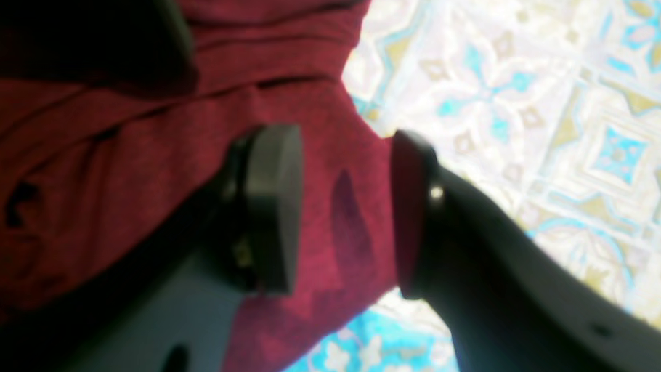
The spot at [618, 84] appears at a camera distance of 23.9 centimetres.
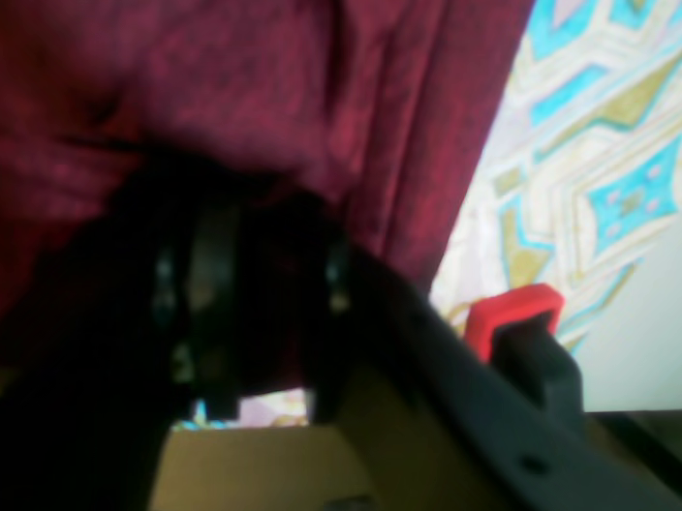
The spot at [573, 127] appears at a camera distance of 14.3 centimetres.
